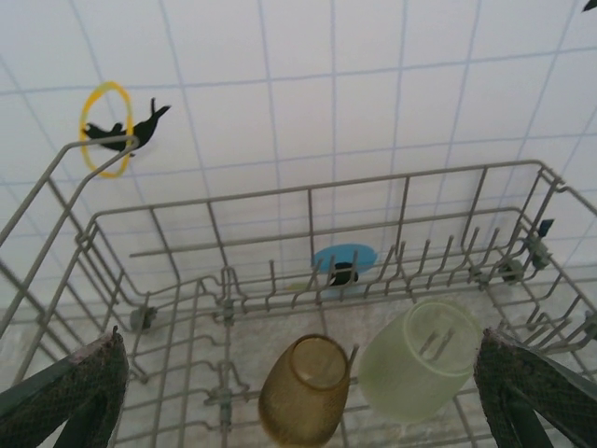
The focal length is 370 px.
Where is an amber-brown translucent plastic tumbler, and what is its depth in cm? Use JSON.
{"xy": [303, 396], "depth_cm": 26.7}
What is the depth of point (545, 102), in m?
0.362
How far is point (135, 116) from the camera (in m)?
0.354
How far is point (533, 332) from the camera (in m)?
0.411
